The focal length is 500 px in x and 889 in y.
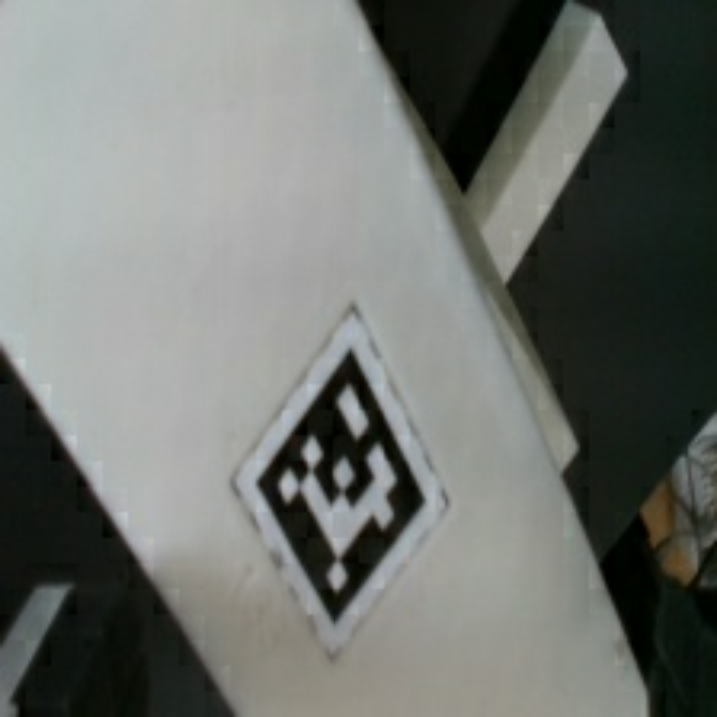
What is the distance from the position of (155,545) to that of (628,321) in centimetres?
26.8

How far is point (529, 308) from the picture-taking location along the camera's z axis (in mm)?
269

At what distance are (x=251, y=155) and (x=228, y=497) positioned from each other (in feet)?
0.098

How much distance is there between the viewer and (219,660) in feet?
0.274

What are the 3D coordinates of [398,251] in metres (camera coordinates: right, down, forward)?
(0.005, -0.008, 0.074)

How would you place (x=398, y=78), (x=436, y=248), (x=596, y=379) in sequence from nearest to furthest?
(x=436, y=248), (x=398, y=78), (x=596, y=379)

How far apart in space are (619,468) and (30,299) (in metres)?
0.309

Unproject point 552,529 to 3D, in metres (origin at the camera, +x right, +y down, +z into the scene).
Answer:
(0.031, 0.017, 0.085)

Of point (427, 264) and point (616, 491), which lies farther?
point (616, 491)

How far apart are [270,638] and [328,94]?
5.0 cm

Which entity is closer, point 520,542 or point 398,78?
point 520,542

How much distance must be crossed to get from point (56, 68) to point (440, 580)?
0.229ft

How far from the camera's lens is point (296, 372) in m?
0.076

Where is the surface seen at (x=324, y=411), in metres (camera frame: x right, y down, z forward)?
(-0.006, 0.005, 0.078)

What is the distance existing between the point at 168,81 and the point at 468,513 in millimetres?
58

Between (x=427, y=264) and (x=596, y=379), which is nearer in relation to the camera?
(x=427, y=264)

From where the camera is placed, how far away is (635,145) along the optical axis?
25.2 centimetres

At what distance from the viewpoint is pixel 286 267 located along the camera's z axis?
73mm

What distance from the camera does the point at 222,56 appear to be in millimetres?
68

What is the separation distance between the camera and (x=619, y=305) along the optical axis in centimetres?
27.5

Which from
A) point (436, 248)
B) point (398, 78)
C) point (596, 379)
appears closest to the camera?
point (436, 248)

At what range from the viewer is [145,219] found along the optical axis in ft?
0.230

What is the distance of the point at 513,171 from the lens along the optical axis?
8.65 inches
